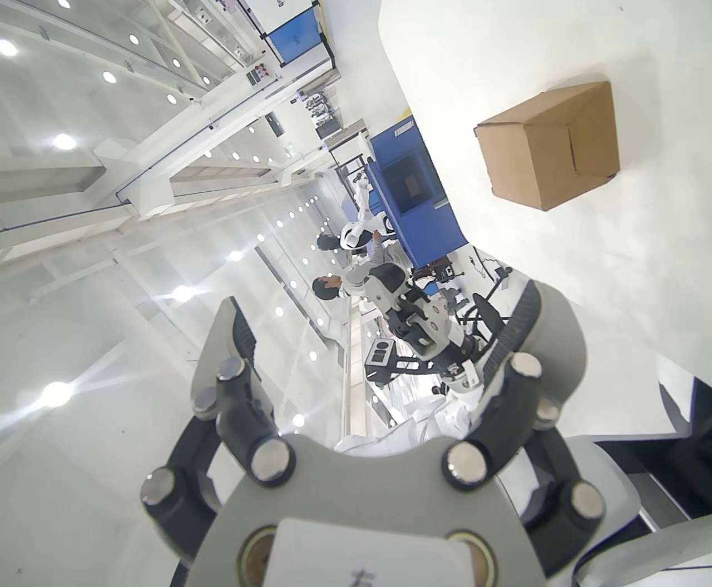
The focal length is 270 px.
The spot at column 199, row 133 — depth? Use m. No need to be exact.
4.07 metres
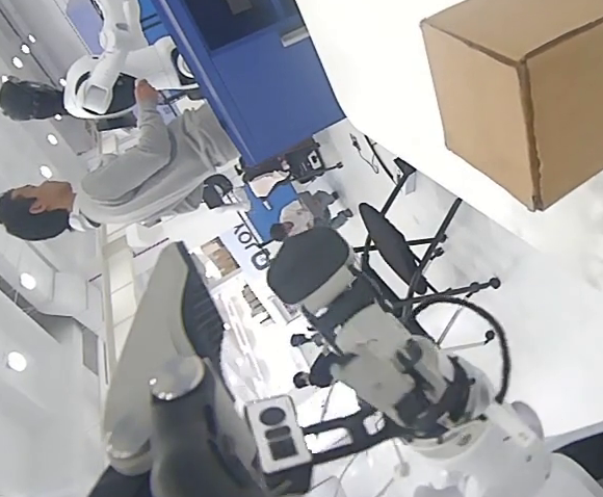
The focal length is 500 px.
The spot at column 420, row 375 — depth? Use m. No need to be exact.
0.31 metres
